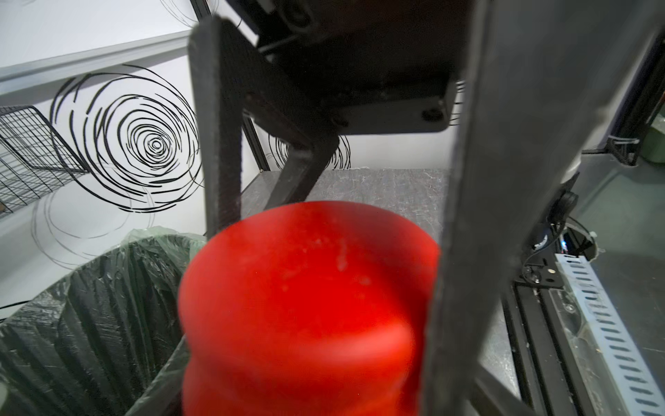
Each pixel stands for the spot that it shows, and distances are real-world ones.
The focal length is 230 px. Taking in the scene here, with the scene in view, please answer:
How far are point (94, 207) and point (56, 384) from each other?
0.390 meters

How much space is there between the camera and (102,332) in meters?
0.223

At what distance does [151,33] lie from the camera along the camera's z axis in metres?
0.537

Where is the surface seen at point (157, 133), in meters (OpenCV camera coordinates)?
(-0.429, -0.176, 0.574)

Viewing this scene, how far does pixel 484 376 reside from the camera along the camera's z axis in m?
0.070

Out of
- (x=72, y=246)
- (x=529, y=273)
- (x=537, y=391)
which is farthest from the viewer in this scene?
(x=72, y=246)

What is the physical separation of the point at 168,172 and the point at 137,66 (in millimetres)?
228

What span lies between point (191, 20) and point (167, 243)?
2.203 feet

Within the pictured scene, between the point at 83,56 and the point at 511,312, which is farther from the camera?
the point at 83,56

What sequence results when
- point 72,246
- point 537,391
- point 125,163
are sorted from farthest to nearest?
point 125,163 → point 72,246 → point 537,391

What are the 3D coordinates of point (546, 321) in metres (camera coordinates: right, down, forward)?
(0.320, 0.155, 0.343)

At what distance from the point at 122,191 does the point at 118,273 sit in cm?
37.6

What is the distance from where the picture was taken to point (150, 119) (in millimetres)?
557

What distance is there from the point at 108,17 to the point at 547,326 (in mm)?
928

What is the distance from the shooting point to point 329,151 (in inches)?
4.19

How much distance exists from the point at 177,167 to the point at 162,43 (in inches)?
10.69

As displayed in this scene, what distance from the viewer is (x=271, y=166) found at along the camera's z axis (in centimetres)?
94.5

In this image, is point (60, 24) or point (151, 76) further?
point (151, 76)

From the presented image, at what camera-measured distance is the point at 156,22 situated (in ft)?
1.786

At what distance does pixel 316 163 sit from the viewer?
0.336 ft

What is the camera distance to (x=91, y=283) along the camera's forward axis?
0.223 metres

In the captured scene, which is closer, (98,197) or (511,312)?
(511,312)

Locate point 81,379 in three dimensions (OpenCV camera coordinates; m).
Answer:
(-0.224, 0.142, 0.207)
